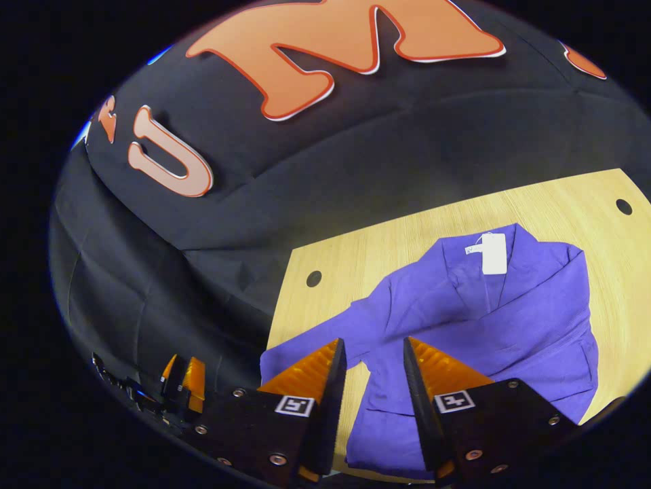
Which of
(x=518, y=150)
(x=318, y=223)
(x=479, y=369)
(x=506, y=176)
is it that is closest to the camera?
(x=479, y=369)

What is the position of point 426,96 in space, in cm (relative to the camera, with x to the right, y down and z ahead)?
(12.4, -23.6, 21.1)

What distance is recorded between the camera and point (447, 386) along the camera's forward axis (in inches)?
2.64

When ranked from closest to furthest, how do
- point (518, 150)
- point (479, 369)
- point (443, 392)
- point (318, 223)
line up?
point (443, 392), point (479, 369), point (518, 150), point (318, 223)

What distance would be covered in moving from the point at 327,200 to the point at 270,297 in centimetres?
63.2

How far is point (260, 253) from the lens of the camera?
0.769 metres

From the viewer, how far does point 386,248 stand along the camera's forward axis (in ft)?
1.691

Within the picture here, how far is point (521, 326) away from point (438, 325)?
14.5 centimetres

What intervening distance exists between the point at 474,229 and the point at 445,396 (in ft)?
1.469

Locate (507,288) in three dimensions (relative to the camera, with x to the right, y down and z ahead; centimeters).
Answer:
(30.5, 8.5, 26.8)

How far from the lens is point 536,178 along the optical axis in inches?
11.72

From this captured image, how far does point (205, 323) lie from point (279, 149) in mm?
765

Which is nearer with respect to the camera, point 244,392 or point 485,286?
point 244,392

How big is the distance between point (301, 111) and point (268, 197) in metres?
0.245

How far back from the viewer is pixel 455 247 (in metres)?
0.386

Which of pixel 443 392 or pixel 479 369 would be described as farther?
pixel 479 369

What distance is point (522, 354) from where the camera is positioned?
0.579ft

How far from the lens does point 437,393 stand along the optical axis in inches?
2.51

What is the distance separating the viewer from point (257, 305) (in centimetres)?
91.6

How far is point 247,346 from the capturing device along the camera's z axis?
844mm

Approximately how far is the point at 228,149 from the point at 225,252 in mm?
518

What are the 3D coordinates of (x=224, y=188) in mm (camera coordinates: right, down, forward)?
(-234, -141, 442)
